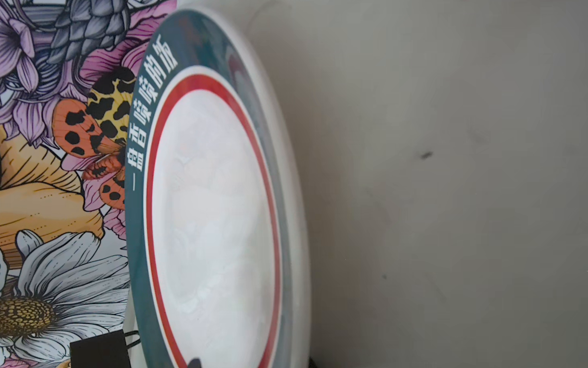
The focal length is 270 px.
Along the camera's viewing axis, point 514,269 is 6 cm out.
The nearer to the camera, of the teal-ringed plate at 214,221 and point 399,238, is point 399,238.
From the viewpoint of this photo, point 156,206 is 18 cm away.
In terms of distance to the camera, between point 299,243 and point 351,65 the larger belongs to point 351,65.
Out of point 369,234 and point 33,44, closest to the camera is point 369,234.
